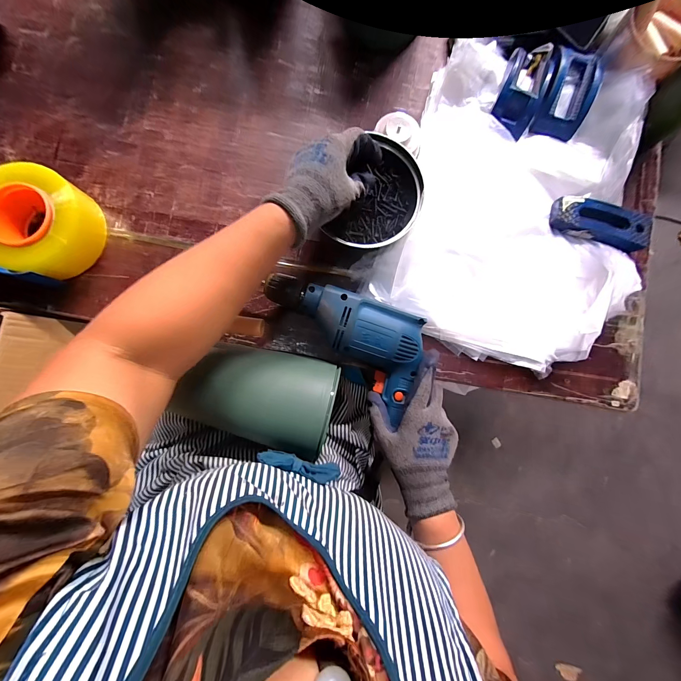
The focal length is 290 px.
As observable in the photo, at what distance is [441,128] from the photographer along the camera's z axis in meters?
0.445

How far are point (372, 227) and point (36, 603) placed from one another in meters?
0.422

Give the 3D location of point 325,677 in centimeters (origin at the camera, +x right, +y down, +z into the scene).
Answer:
(-0.8, 18.6, 16.2)

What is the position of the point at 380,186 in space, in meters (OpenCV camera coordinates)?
(0.055, -0.211, 0.404)

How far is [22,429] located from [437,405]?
1.186 feet

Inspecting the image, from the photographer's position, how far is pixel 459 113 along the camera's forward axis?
446mm

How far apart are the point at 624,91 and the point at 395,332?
1.567ft

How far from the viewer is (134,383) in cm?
22.8

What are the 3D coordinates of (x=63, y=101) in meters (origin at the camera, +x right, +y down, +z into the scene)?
(-0.412, -0.356, 0.438)

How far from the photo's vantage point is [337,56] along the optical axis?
45.9 cm

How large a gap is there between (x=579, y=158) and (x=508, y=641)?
1518 millimetres

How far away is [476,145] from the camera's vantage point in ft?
1.489

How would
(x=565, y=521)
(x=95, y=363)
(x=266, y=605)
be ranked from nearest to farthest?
1. (x=266, y=605)
2. (x=95, y=363)
3. (x=565, y=521)

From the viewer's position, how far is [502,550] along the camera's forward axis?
1086 millimetres

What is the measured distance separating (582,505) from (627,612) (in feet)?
1.450

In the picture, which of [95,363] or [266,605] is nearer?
[266,605]

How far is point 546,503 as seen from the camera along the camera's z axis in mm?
1104

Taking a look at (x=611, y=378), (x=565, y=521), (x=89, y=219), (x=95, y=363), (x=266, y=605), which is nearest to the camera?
(x=266, y=605)

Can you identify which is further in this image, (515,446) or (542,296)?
(515,446)

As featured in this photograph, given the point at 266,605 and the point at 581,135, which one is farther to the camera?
the point at 581,135

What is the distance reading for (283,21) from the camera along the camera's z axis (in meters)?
0.460

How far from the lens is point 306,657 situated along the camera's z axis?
0.559ft

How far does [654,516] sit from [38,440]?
5.735ft
